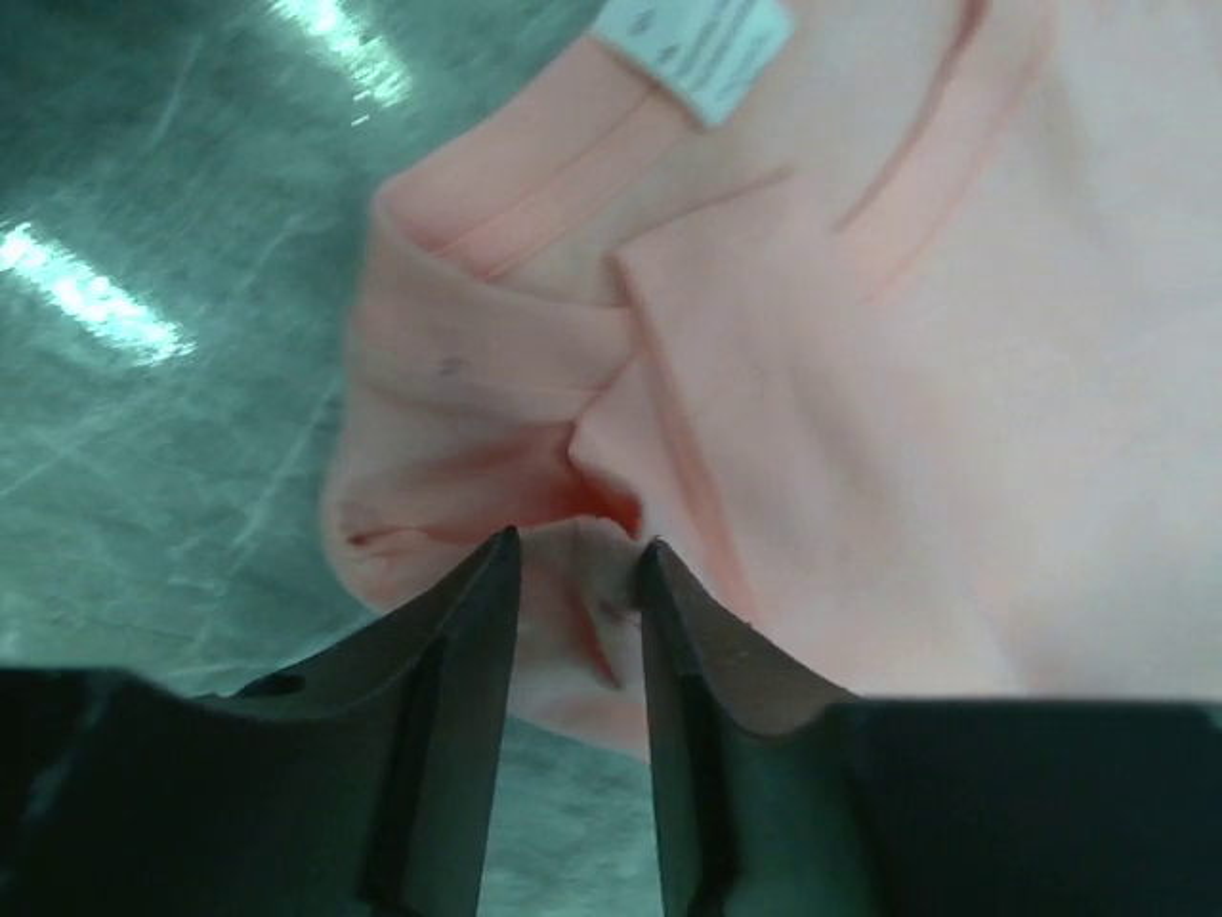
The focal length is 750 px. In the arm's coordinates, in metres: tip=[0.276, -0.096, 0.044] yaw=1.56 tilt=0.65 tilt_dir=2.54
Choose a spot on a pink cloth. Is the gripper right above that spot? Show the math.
Pink cloth: at (871, 342)
Going straight down, the gripper lands at: (555, 524)
Gap right in the image ~ 0.092 m
Gap up in the image ~ 0.031 m
Image right, in the arm's axes = (cos(yaw), sin(yaw)) = (cos(1.56), sin(1.56)) = (0.011, 1.000)
Image up, in the arm's axes = (-sin(yaw), cos(yaw)) = (-1.000, 0.011)
Move = gap right * image right + gap up * image up = 0.092 * (0.011, 1.000) + 0.031 * (-1.000, 0.011) = (-0.030, 0.092) m
New position = tip + move = (0.276, -0.096) + (-0.030, 0.092) = (0.246, -0.004) m
Length of the move = sqrt((-0.030)**2 + 0.092**2) = 0.097 m
Lined up (within 0.02 m)? 0.097 >= 0.02, so no
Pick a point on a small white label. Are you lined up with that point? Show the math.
Small white label: at (707, 48)
Going straight down, the gripper lands at: (555, 524)
Gap right in the image ~ 0.033 m
Gap up in the image ~ 0.094 m
Image right, in the arm's axes = (cos(yaw), sin(yaw)) = (cos(1.56), sin(1.56)) = (0.011, 1.000)
Image up, in the arm's axes = (-sin(yaw), cos(yaw)) = (-1.000, 0.011)
Move = gap right * image right + gap up * image up = 0.033 * (0.011, 1.000) + 0.094 * (-1.000, 0.011) = (-0.094, 0.034) m
New position = tip + move = (0.276, -0.096) + (-0.094, 0.034) = (0.182, -0.062) m
Length of the move = sqrt((-0.094)**2 + 0.034**2) = 0.100 m
Lined up (within 0.02 m)? 0.100 >= 0.02, so no
